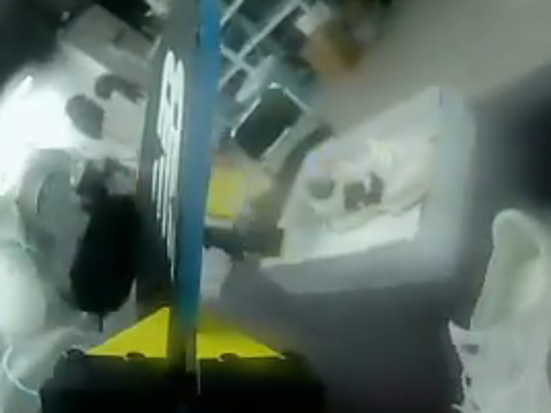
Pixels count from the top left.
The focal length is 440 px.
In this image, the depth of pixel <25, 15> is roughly 4.10 m.
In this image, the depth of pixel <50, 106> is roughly 4.21 m.
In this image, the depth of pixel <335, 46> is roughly 3.20 m.
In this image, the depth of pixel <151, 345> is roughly 0.10 m.
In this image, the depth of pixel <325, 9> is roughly 3.24 m.
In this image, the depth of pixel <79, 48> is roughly 4.48 m.
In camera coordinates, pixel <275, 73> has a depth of 3.81 m.
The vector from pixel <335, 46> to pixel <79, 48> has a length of 3.10 m.
